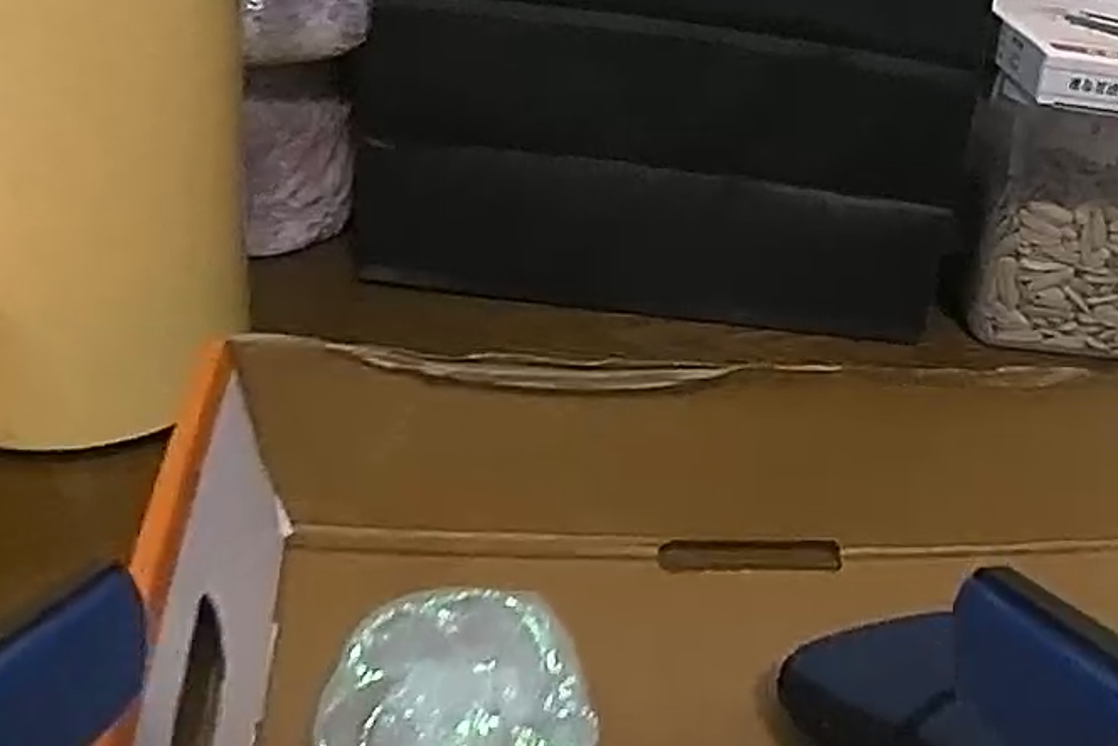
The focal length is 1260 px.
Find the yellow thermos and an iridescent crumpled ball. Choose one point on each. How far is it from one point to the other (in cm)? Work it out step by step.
Yellow thermos: at (46, 10), depth ≈ 34.5 cm
Iridescent crumpled ball: at (458, 718), depth ≈ 24.7 cm
Gap in the image plane ≈ 21.5 cm
Depth gap = 34.5 − 24.7 = 9.8 cm
Straight-line distance = √(gap in the image plane² + depth gap²) = √(21.5² + 9.8²) = 23.6 cm
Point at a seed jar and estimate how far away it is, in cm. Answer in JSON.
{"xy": [1081, 221], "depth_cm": 50.9}
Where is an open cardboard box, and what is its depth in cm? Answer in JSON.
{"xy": [728, 440], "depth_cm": 36.6}
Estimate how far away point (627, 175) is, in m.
0.522
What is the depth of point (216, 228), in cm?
42.0
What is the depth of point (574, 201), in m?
0.528
